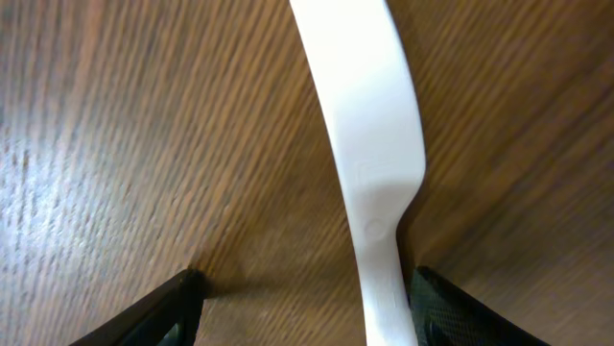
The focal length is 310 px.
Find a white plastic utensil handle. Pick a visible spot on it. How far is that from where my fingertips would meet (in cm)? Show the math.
Where the fingertips would meet: at (305, 284), depth ≈ 9.5 cm
White plastic utensil handle: at (346, 27), depth ≈ 6.8 cm
Ahead = object depth − fingertip depth = 6.8 − 9.5 = -2.7 cm
Right of the fingertips ≈ 0.9 cm
Down from the fingertips ≈ -6.6 cm
Distance = √(ahead² + right² + down²) = √((-2.7)² + 0.9² + (-6.6)²) = 7.2 cm
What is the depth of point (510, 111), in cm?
7.8
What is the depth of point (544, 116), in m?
0.079
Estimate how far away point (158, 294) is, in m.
0.074
